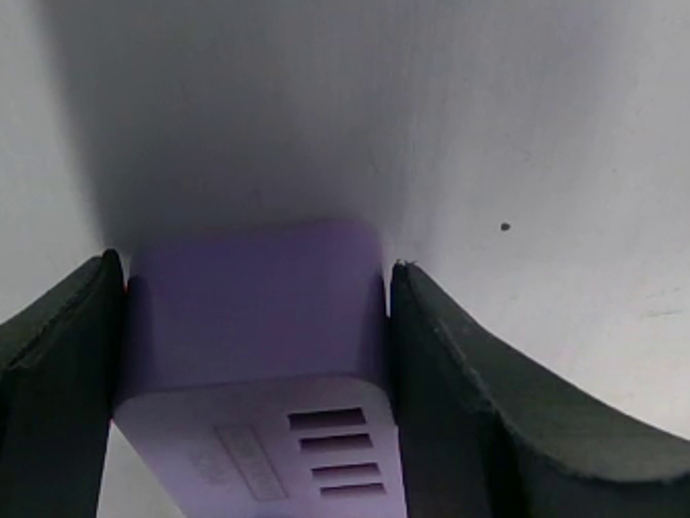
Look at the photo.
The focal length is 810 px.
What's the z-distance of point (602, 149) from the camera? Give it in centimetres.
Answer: 13.8 cm
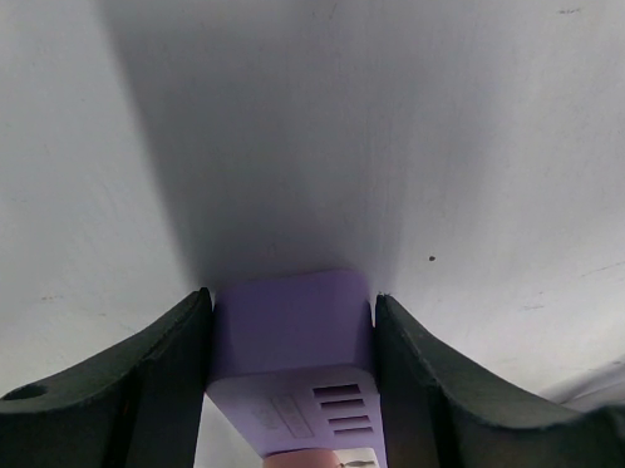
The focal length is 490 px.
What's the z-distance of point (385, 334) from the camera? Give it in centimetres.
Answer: 12.3 cm
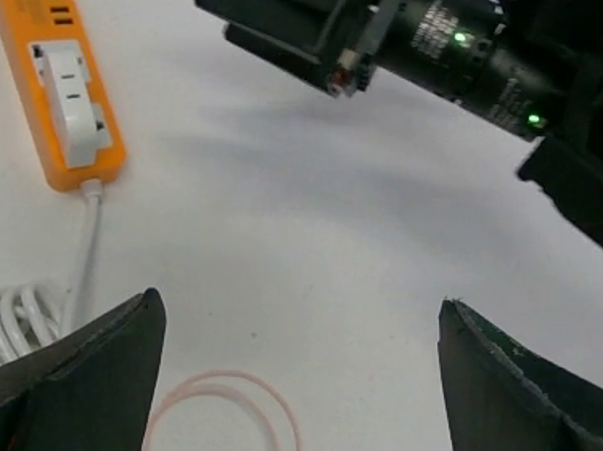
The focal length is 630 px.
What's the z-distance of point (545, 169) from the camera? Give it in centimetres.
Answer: 33.0 cm
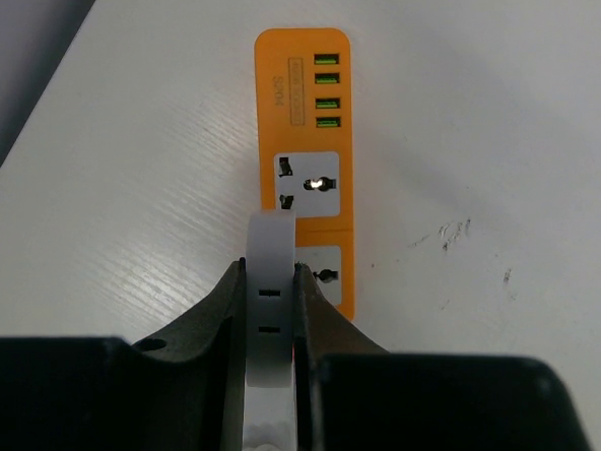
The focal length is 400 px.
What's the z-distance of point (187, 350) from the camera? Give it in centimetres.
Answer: 7.0 cm
